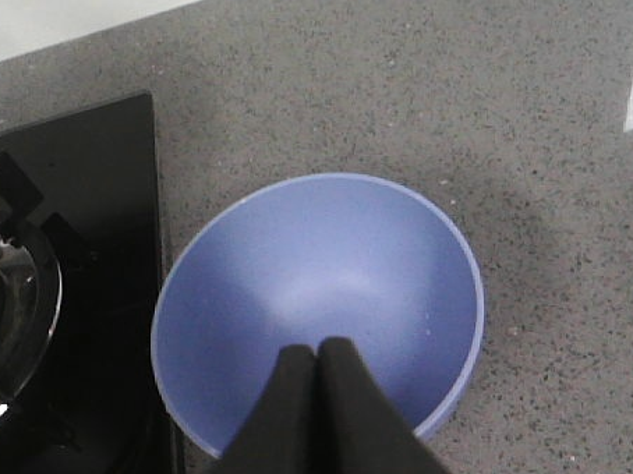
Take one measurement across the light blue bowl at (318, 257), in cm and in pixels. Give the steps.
True size ≈ 14.9 cm
Edges: (152, 325), (482, 296)
Size in pixels = √((482 - 152)² + (325 - 296)²) = 331 px
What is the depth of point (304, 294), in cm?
38.0
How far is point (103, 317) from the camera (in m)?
0.409
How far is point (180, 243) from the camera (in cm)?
43.7
